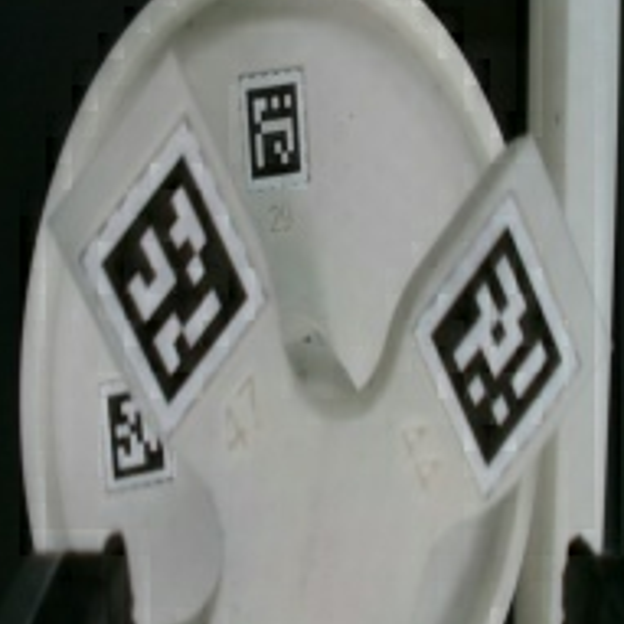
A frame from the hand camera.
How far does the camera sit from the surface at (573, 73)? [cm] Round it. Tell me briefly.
The surface at (573, 73) has a depth from the camera of 19 cm.
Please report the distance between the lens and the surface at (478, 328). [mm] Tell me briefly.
In this image, the depth of the surface at (478, 328) is roughly 104 mm.
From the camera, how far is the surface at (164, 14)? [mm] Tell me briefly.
The camera is separated from the surface at (164, 14) by 189 mm.
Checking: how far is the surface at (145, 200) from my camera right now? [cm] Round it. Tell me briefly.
The z-distance from the camera to the surface at (145, 200) is 10 cm.
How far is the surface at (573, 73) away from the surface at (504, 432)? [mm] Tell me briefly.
The 3D distance between the surface at (573, 73) and the surface at (504, 432) comes to 124 mm.
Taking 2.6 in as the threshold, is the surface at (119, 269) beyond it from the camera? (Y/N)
Y
